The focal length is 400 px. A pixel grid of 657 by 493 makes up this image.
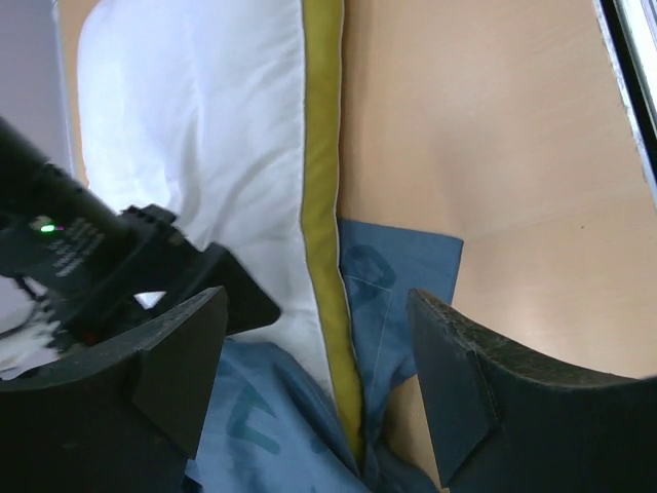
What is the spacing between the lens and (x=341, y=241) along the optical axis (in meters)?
0.36

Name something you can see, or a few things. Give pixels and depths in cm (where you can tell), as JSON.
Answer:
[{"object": "pillowcase", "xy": [396, 277], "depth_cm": 32.3}, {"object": "band", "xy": [323, 204]}]

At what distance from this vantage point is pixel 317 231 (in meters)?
0.33

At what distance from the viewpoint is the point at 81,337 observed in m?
0.20

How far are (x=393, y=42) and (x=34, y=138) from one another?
599 millimetres

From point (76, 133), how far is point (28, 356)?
595 millimetres

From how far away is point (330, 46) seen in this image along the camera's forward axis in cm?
32.7

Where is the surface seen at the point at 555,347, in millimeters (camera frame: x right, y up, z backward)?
(148, -66, -265)

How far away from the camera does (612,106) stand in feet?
0.82

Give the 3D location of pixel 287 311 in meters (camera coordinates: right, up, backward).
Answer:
(-0.035, -0.049, -0.314)

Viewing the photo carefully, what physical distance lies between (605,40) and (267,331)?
300mm

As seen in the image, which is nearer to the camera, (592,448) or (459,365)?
(592,448)

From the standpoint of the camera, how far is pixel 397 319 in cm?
31.5

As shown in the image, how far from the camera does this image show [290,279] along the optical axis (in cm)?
32.0

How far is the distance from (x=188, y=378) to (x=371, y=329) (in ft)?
0.74

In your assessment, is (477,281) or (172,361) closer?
(172,361)

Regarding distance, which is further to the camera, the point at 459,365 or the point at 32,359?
the point at 32,359

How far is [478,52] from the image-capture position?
0.30 metres
